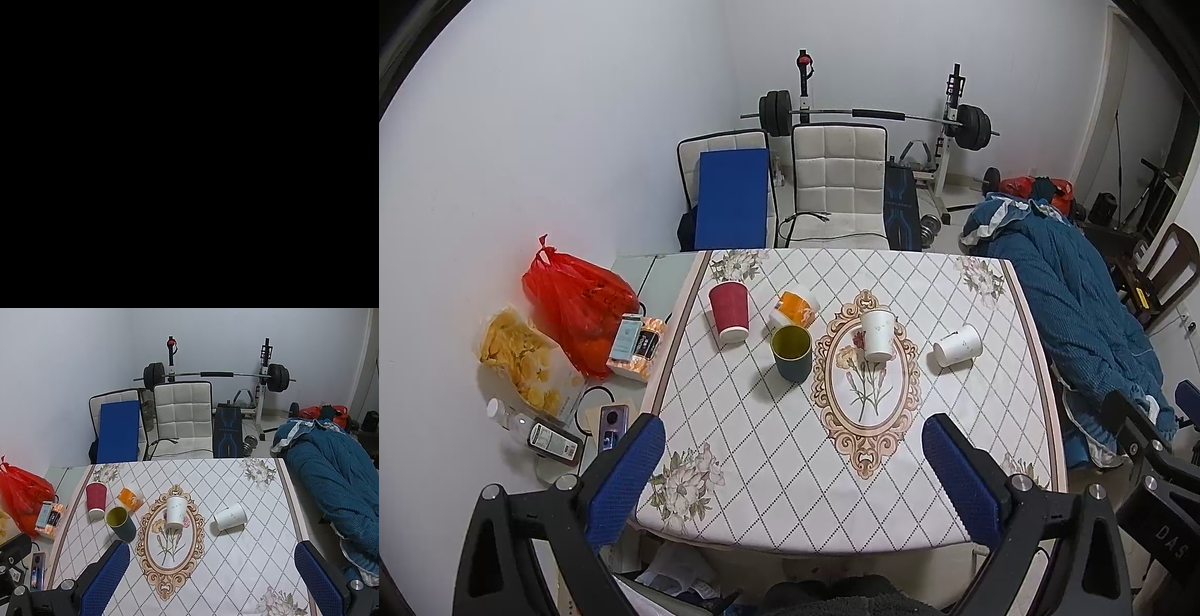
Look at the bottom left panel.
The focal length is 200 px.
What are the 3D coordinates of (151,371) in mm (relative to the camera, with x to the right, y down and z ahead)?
(-402, -908, 1829)

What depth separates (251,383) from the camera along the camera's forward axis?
7.129 feet

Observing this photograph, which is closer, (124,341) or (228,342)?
(124,341)

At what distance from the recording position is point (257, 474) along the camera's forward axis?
29.29 inches

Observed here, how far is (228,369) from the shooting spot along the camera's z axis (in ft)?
6.858

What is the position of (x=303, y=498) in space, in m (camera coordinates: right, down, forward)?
(0.959, 0.288, 1.460)

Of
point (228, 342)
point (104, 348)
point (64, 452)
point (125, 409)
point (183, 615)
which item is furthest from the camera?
point (228, 342)

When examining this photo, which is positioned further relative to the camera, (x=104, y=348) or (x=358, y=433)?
(x=358, y=433)

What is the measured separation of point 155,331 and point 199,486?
6.242ft

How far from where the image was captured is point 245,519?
550 mm

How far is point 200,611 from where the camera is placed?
15.78 inches

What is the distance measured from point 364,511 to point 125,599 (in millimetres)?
1305

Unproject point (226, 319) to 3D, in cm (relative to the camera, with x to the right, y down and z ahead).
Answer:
(33.0, -151.8, 168.7)

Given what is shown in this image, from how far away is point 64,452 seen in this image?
1049mm

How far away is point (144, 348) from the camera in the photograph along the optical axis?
6.348 feet

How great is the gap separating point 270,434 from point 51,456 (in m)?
2.117

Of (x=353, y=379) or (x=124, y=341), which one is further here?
(x=353, y=379)

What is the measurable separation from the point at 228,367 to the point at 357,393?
6.365 feet

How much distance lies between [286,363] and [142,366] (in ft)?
5.452

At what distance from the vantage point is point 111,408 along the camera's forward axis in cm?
127.8

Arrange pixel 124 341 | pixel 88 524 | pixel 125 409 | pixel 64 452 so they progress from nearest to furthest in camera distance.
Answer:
pixel 88 524
pixel 64 452
pixel 125 409
pixel 124 341

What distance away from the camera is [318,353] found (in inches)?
69.84

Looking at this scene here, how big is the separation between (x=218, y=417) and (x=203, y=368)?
1.991 ft
